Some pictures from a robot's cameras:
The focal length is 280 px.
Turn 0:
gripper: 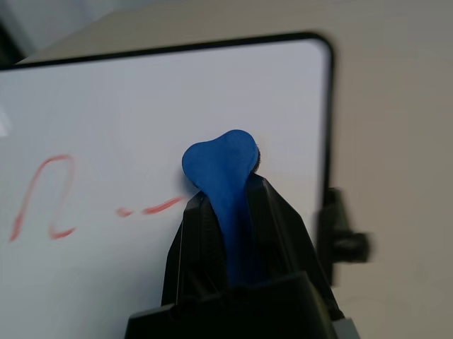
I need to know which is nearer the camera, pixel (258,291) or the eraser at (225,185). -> pixel (258,291)
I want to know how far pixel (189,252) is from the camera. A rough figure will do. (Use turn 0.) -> 4 inches
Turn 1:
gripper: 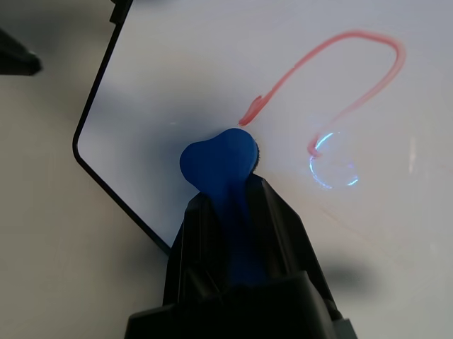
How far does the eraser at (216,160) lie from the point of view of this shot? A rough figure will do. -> 5 inches
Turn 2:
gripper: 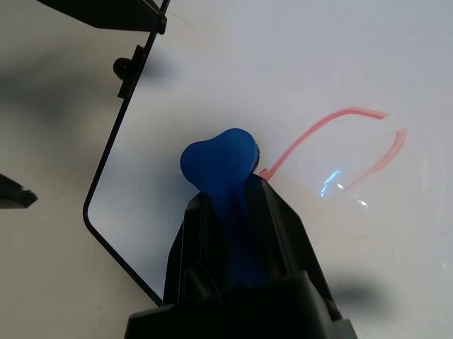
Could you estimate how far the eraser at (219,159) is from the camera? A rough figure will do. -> 5 inches
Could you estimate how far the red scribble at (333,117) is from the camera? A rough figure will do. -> 5 inches
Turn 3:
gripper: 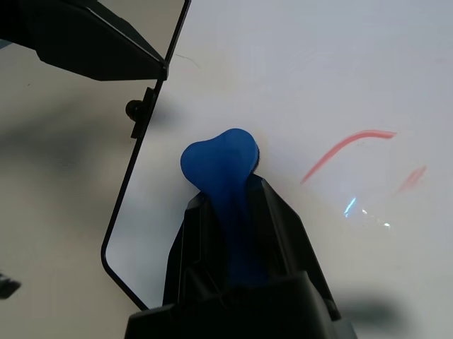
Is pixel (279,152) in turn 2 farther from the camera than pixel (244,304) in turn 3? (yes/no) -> yes
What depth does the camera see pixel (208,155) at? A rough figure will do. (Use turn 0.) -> 5 inches
